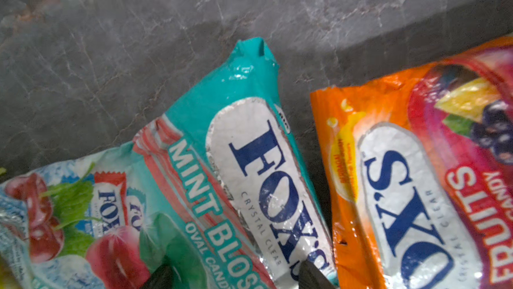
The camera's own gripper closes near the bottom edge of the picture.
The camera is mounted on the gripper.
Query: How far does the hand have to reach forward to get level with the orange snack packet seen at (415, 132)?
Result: Approximately 0.4 inches.
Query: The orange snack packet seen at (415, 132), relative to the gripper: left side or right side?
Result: I'm going with right.
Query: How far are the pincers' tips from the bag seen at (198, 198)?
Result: About 1.8 inches straight-line.
